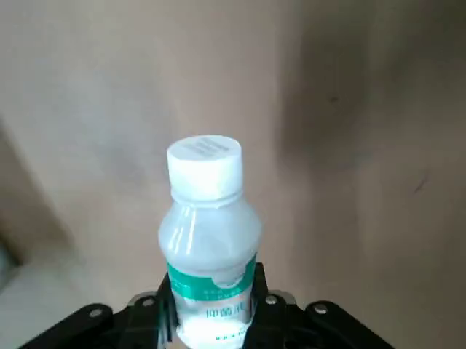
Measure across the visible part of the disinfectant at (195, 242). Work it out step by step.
True size ≈ 4.1 cm
Opposite edges: (159, 242), (259, 242)
Size in pixels = 259 − 159 = 100 px
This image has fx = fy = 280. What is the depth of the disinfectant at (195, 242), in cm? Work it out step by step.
Depth = focal length × true size ÷ size in pixels = 280 × 4.1 ÷ 100 = 11.5 cm
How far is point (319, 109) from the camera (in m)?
0.19
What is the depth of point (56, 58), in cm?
18.8
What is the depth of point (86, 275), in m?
0.30
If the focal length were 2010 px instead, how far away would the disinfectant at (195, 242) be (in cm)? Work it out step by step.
Depth = focal length × true size ÷ size in pixels = 2010 × 4.1 ÷ 100 = 82.4 cm
